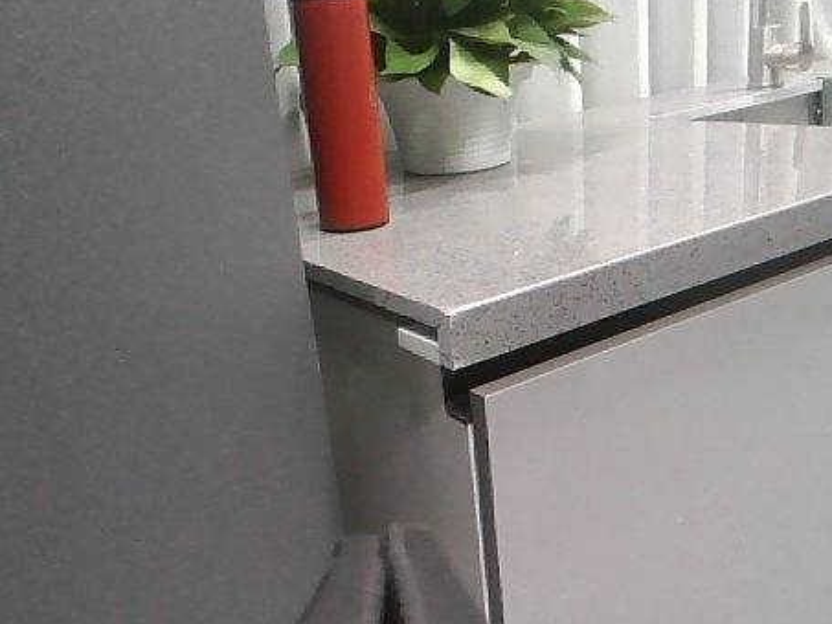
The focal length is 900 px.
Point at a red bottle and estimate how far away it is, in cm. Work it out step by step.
Location: (333, 33)
Opposite edges: (304, 98), (375, 89)
Apparent size = √((375 - 304)² + (98 - 89)²) = 72 px
Physical size ≈ 7.1 cm
Depth = focal length · physical size / apparent size = 900 · 7.1 / 72 = 88.8 cm
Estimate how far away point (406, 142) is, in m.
1.095
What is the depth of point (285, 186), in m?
0.615
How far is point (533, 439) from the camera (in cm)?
74.7
